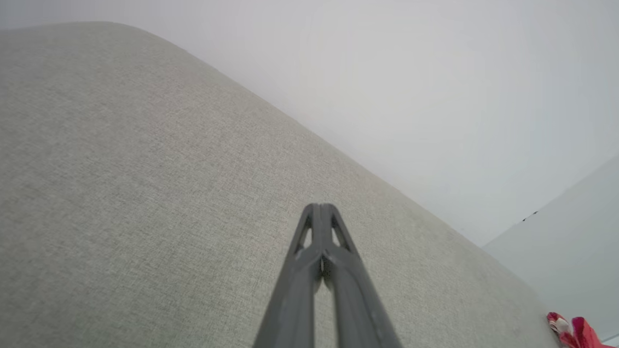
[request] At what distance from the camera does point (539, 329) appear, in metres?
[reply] About 0.434 m.
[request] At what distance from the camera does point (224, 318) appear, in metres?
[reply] About 0.184 m.
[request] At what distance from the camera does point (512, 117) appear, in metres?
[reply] About 0.581 m.
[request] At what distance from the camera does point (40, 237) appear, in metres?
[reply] About 0.157 m.
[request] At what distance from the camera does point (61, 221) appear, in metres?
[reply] About 0.168 m.
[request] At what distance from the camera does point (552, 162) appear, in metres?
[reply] About 0.635 m.
